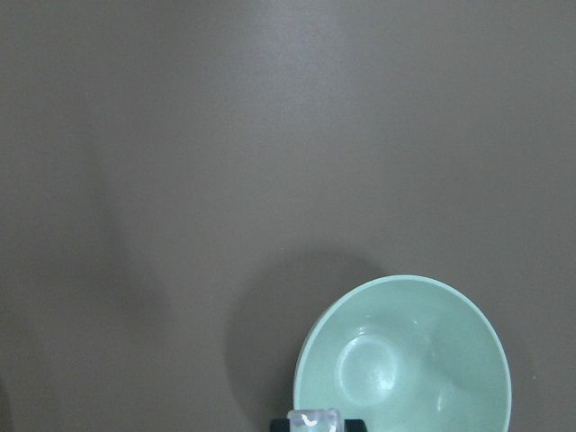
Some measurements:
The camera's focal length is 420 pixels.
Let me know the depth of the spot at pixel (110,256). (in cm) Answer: approximately 26.7 cm
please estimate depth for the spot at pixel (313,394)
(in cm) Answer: approximately 26.1 cm
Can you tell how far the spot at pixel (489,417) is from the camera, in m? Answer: approximately 0.255 m
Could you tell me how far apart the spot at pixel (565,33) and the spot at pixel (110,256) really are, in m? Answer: approximately 0.434 m
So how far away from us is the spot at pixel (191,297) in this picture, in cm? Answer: approximately 27.4 cm
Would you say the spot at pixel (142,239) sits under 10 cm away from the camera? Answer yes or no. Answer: no
